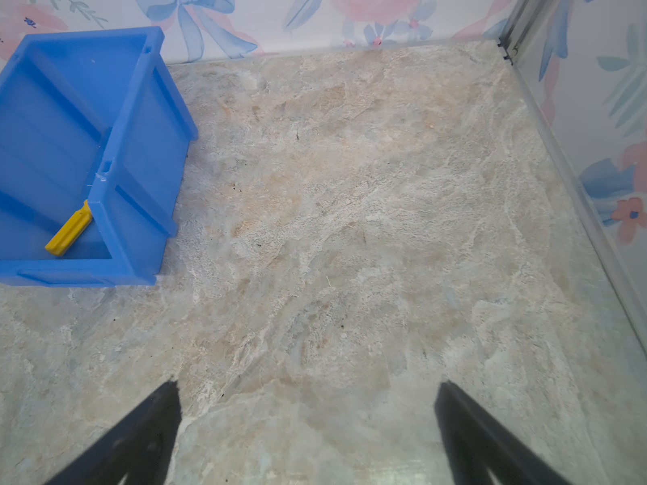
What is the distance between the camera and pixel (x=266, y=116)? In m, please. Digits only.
0.380
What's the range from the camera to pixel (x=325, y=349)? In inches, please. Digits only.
10.3
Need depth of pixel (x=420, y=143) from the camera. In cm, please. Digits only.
34.8
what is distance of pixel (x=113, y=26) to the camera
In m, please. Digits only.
0.398
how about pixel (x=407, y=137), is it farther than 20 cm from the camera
Yes.
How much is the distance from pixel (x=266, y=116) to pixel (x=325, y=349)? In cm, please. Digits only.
29.8
